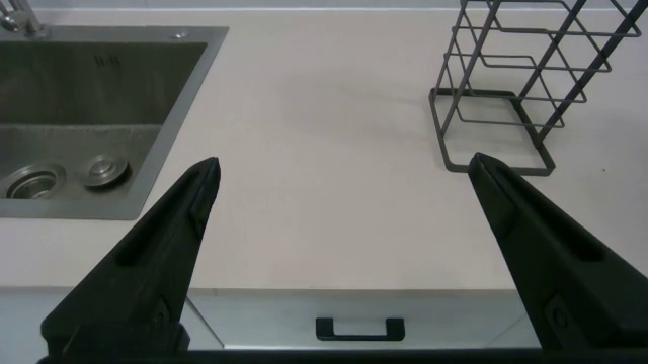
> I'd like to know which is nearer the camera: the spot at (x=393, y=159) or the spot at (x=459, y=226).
The spot at (x=459, y=226) is closest.
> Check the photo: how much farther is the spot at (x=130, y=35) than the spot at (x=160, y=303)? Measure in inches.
19.1 inches behind.
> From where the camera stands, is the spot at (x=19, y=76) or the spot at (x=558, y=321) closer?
The spot at (x=558, y=321), by the look of it.
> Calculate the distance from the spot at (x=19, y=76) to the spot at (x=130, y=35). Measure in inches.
8.9 inches
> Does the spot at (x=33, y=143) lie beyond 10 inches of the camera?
yes
